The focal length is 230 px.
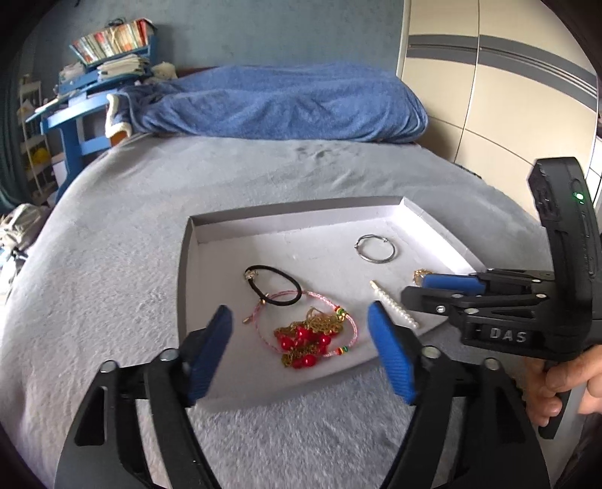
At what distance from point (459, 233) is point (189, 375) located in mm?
417

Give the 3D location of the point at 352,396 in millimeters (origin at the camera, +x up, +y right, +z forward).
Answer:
(-102, 36, 134)

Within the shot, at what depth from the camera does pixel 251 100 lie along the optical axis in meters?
0.748

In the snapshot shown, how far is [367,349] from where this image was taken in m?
0.164

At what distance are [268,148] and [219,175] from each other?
0.245 meters

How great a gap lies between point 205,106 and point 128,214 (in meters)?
0.654

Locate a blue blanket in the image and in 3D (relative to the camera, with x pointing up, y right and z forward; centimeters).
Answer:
(282, 101), at (56.8, -7.0, 76.4)

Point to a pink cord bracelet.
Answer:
(343, 316)

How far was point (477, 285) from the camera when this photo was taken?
14.7cm

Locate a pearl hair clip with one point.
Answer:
(395, 308)

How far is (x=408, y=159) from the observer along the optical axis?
2.309 feet

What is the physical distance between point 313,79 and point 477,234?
0.968m

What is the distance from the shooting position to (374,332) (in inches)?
4.10

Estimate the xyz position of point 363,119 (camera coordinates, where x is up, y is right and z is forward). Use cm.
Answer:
(52.8, 25.6, 81.8)

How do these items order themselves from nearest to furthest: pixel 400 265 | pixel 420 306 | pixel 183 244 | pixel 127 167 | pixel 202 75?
pixel 420 306 → pixel 183 244 → pixel 400 265 → pixel 127 167 → pixel 202 75

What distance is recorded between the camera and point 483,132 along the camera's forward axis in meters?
0.964

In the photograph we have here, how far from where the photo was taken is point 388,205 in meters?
0.315

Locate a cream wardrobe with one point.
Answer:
(507,94)

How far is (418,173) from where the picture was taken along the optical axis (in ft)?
1.931

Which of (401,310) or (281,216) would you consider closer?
(401,310)

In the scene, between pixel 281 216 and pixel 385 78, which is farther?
pixel 385 78

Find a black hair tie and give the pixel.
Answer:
(272,283)

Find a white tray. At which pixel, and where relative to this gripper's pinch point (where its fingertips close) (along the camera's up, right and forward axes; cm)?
(184, 285), offset (0.6, -9.0, 3.2)
